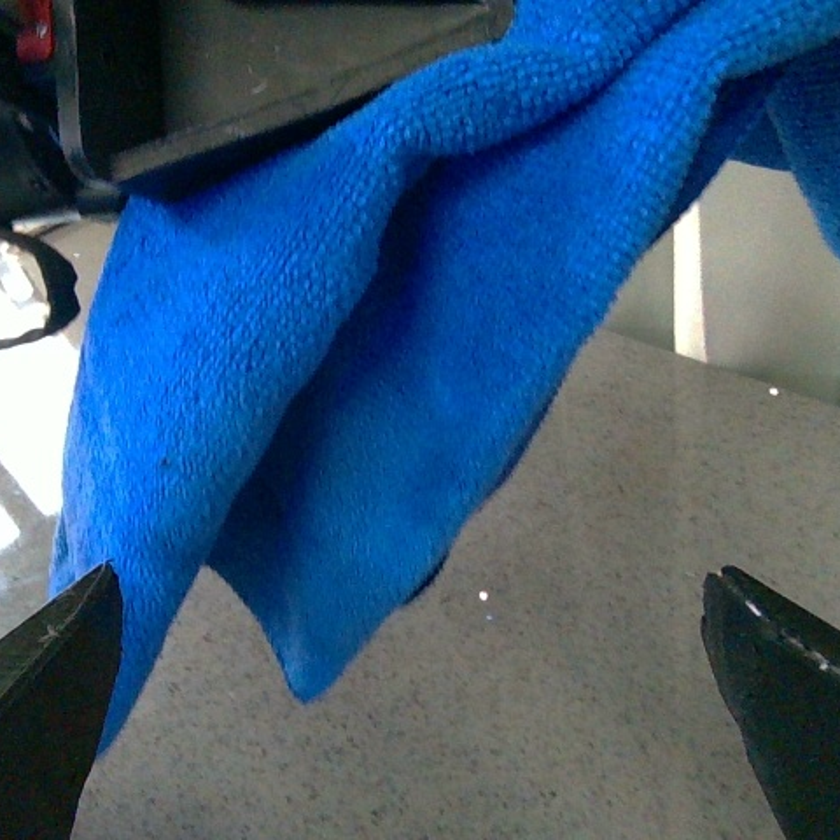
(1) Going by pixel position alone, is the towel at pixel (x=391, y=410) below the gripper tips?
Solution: No.
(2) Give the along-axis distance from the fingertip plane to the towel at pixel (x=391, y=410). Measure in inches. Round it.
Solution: 2 in more.
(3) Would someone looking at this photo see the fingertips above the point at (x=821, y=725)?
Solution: Yes.
